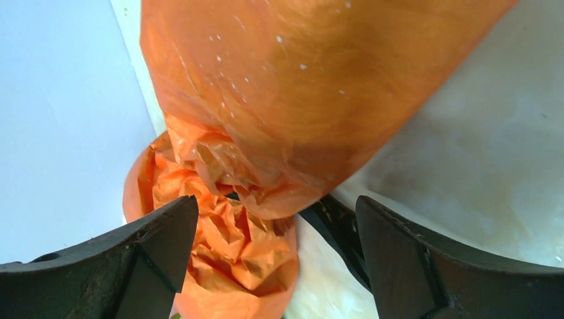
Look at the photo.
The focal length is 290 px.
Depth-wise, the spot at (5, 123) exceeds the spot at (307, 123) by 0.232 metres.
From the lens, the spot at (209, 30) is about 0.086 metres away.
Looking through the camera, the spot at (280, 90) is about 0.082 metres away.
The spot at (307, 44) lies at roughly 0.070 metres from the camera.
